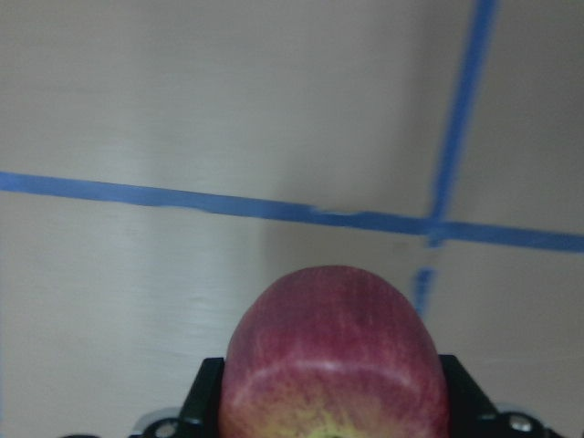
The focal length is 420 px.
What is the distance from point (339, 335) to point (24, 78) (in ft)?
0.658

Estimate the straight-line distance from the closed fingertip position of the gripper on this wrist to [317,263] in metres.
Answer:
0.080

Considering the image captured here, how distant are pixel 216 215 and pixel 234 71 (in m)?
0.074

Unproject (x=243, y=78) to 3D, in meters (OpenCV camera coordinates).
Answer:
(-0.025, -0.071, 0.210)

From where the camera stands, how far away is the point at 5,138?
0.711ft

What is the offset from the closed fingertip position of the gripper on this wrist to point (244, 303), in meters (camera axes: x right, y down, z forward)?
(-0.041, -0.011, 0.078)

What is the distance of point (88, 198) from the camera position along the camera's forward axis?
0.735 feet

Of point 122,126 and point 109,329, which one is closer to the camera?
point 122,126

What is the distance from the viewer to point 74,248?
230 mm

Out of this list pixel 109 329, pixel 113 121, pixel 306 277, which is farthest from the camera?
pixel 109 329

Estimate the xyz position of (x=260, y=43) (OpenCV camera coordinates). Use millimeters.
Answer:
(-17, -87, 207)

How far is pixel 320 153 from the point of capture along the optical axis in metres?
0.219

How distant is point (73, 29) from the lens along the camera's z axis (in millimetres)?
205

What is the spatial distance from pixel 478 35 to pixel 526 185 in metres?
0.081

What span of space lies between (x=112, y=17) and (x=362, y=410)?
0.669ft

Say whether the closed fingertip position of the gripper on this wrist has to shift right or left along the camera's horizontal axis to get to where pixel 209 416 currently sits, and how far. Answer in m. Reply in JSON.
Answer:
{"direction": "left", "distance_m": 0.037}

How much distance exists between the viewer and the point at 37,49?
0.207 metres

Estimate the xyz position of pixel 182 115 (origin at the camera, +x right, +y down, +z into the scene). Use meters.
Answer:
(-0.056, -0.053, 0.215)

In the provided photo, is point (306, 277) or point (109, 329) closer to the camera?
point (306, 277)

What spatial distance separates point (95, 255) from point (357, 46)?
0.576ft

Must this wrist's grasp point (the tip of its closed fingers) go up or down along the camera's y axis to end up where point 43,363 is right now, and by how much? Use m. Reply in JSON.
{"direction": "down", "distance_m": 0.026}

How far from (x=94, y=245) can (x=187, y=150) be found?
74 mm

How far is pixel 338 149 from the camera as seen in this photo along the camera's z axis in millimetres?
219

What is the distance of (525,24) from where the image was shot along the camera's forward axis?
0.205 metres

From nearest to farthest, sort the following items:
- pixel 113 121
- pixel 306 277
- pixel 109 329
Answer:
1. pixel 306 277
2. pixel 113 121
3. pixel 109 329

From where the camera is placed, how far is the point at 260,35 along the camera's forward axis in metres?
0.206

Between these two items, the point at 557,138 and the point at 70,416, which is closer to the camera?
the point at 557,138
